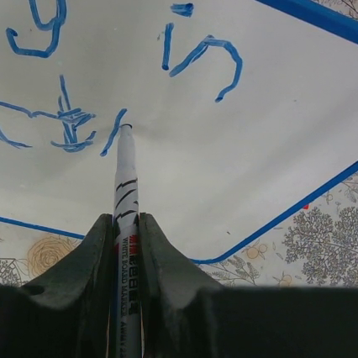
distance from camera to the white marker at pixel (126, 182)? Answer in centimetres. No need to be exact. Return JSON.
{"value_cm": 15}

Distance from point (232, 304) to the white marker at pixel (126, 182)? Answer in centimetres. No need to be exact. Return JSON.
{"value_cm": 12}

Please determine whether point (339, 246) is closer to the camera than point (232, 304). Return JSON.
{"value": false}

